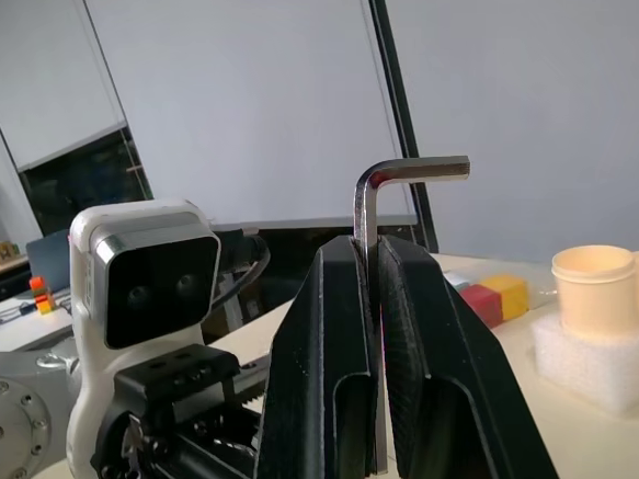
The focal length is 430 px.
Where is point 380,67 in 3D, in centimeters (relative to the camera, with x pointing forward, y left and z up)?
(95.1, -13.5, 37.9)

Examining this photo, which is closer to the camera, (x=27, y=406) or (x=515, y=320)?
(x=27, y=406)

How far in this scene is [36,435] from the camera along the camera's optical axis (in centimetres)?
18.8

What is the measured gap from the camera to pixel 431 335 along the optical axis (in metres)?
0.065

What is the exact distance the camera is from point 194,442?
13.0 cm

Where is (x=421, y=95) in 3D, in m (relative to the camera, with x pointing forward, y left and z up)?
(0.896, -0.211, 0.297)

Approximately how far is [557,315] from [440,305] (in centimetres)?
36.7

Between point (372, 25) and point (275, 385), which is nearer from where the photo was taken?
point (275, 385)

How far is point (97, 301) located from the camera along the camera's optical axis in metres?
0.138

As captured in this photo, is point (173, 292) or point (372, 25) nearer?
point (173, 292)

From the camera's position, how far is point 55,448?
190mm

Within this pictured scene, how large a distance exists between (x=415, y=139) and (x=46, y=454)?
2.878ft

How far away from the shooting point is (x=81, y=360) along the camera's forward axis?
15.1 centimetres

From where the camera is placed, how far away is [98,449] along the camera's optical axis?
0.143 metres

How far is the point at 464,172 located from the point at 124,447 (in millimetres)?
135

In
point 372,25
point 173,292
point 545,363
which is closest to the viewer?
point 173,292

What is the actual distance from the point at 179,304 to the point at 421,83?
2.781ft

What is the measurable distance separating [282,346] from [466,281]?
507 millimetres

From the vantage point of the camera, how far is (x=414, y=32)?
85.9cm

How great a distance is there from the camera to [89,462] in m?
0.149

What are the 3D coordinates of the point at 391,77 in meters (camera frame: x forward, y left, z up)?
(0.930, -0.156, 0.349)

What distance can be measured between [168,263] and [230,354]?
0.041 m

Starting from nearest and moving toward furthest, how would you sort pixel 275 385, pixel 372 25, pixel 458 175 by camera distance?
1. pixel 275 385
2. pixel 458 175
3. pixel 372 25
